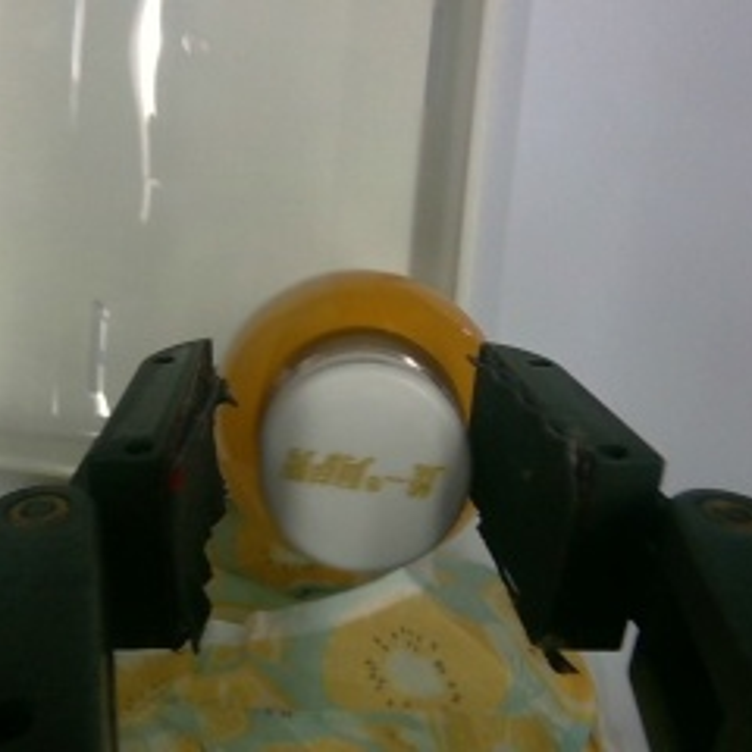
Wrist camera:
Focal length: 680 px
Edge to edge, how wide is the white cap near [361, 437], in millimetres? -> 30
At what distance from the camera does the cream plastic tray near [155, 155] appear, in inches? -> 10.1
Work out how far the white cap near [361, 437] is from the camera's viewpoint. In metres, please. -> 0.098
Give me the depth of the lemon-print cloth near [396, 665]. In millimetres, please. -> 183
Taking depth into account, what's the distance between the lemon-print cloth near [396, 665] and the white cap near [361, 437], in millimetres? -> 111
